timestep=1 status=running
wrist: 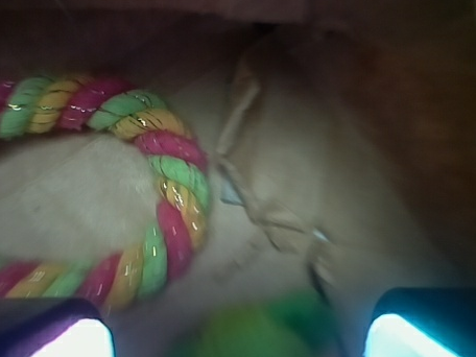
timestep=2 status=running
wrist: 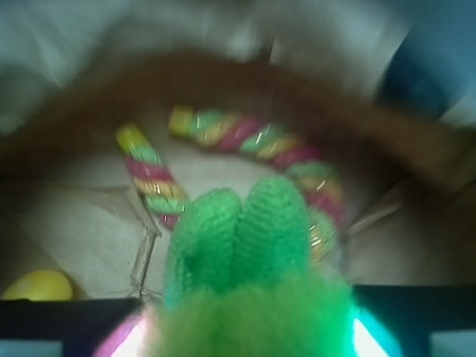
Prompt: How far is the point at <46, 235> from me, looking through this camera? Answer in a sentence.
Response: I'd estimate 17.0 cm.

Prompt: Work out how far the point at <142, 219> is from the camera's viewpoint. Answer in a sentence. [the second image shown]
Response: The camera is 17.4 cm from the point at <142, 219>.

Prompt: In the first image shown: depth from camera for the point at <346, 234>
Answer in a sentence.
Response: The camera is 13.4 cm from the point at <346, 234>.

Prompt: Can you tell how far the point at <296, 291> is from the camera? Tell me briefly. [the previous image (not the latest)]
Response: 12.8 cm.

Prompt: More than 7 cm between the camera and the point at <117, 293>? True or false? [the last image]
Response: True

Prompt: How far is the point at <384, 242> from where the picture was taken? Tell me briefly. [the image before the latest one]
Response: Close to 13.6 cm.

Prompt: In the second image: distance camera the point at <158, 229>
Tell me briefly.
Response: Roughly 17.4 cm.

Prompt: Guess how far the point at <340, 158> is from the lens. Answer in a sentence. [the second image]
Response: It's about 19.4 cm away.

